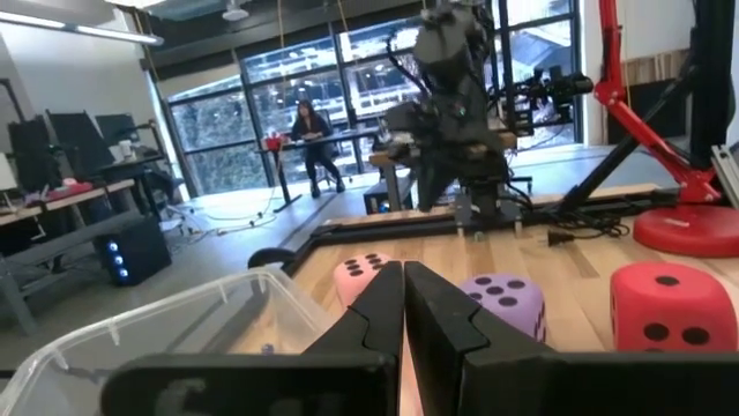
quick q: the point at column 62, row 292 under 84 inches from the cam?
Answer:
no
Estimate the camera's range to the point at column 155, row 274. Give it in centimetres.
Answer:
around 340.5 centimetres
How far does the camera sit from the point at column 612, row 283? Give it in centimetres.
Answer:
around 35.8 centimetres
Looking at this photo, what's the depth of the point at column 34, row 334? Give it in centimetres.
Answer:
around 267.6 centimetres
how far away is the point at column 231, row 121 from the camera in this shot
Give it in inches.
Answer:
around 205.5 inches
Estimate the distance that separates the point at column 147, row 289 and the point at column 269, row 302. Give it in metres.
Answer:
around 3.311 metres
